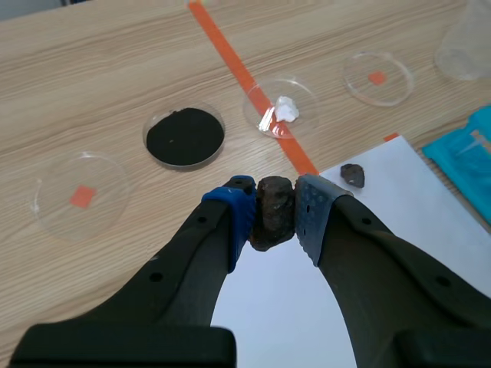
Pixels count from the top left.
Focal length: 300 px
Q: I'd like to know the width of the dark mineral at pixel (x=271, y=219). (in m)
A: 0.017 m
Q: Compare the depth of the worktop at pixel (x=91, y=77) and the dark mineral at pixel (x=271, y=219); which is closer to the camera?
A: the dark mineral
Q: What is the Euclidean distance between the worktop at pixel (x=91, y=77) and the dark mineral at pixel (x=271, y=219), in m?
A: 0.336 m
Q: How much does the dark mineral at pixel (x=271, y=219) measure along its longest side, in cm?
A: 3.2 cm
